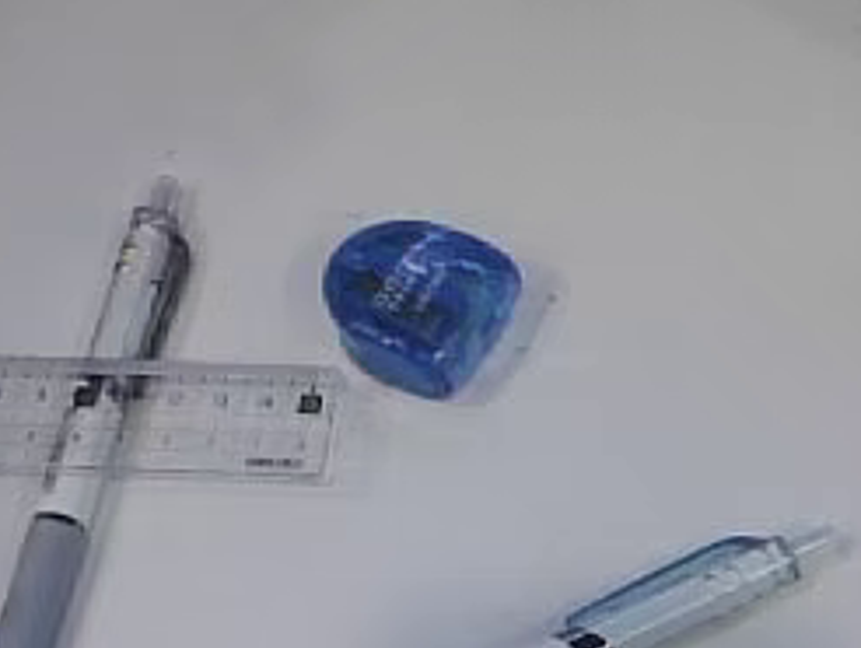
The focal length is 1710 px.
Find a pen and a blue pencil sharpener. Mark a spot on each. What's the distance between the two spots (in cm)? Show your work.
Pen: at (726, 579), depth ≈ 35.5 cm
Blue pencil sharpener: at (421, 299), depth ≈ 38.3 cm
Offset across the image ≈ 9.1 cm
Depth offset = 38.3 - 35.5 = 2.8 cm
Distance = √(offset across the image² + depth offset²) = √(9.1² + 2.8²) = 9.5 cm
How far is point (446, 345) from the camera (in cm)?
38.0
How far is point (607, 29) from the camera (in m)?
0.44
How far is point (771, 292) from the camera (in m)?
0.40
